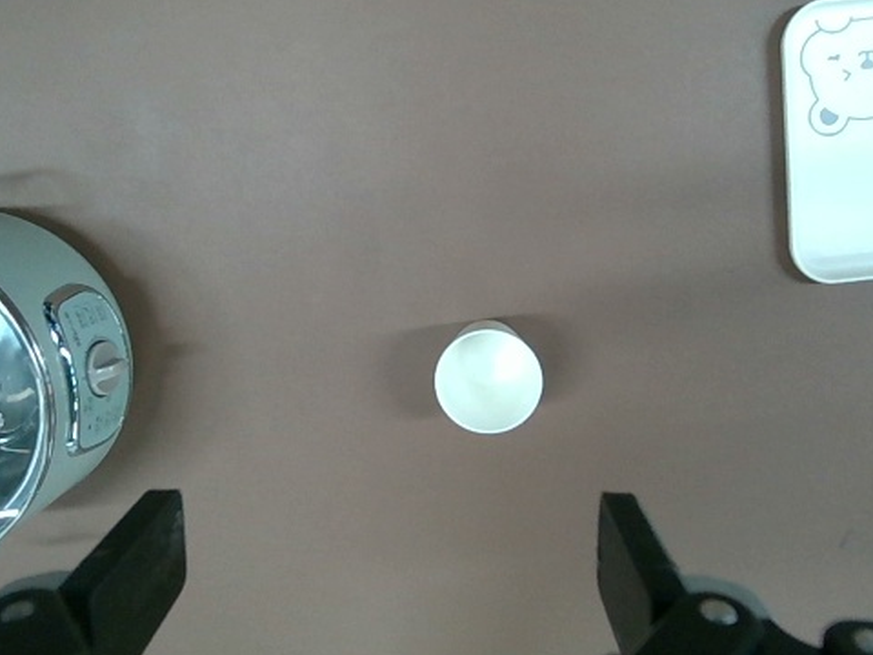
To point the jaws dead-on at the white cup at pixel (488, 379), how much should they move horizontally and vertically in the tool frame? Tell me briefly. Move 50 millimeters to the right and 57 millimeters down.
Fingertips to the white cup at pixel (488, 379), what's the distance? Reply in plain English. Straight-line range from the fingertips to the white cup at pixel (488, 379): 375 millimeters.
